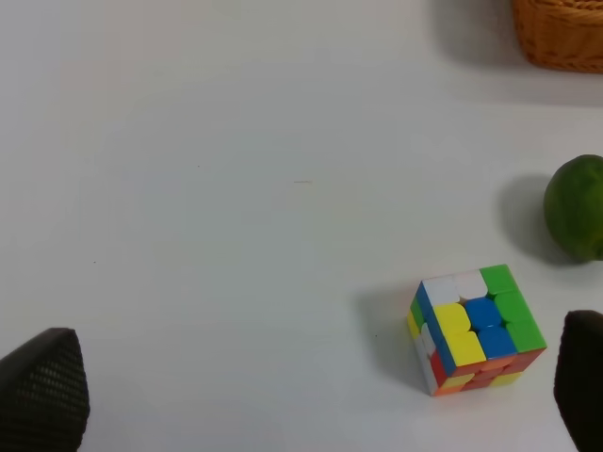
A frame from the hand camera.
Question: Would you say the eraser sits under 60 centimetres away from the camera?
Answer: eraser not visible

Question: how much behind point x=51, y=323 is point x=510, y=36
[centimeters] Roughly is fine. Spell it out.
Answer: twelve centimetres

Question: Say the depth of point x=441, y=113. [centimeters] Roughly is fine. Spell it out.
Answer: forty-one centimetres

